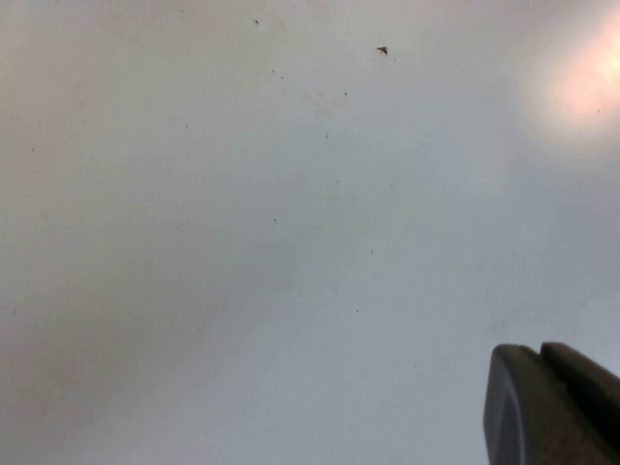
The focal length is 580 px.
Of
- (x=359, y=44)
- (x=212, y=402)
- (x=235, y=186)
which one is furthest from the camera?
(x=359, y=44)

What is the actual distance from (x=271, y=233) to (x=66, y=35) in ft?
0.466

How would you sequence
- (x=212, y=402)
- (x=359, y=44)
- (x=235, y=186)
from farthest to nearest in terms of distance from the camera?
1. (x=359, y=44)
2. (x=235, y=186)
3. (x=212, y=402)

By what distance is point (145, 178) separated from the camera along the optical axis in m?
0.266

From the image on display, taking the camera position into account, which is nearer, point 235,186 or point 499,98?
point 235,186

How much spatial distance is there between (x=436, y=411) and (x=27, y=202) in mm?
195

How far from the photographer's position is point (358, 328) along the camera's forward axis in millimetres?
262

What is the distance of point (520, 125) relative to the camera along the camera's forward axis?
14.02 inches

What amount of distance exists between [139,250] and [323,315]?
0.084 meters

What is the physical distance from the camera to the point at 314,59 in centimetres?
33.1

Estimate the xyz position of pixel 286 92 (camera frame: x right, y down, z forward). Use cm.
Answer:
(-1.1, -7.9, 31.4)

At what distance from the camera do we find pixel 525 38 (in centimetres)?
39.7

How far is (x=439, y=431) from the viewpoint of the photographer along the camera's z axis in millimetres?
251

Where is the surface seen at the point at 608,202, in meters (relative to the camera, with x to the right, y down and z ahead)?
(0.178, -0.022, 0.347)

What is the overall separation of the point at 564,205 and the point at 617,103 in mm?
113

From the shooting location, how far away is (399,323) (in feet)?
0.885

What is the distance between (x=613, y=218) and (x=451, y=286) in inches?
4.92

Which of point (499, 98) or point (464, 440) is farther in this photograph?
point (499, 98)

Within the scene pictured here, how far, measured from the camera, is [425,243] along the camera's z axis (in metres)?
0.295

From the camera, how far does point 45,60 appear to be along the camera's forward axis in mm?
280

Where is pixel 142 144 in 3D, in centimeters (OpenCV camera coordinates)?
(-7.6, -4.5, 27.3)

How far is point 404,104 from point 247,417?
0.648 ft
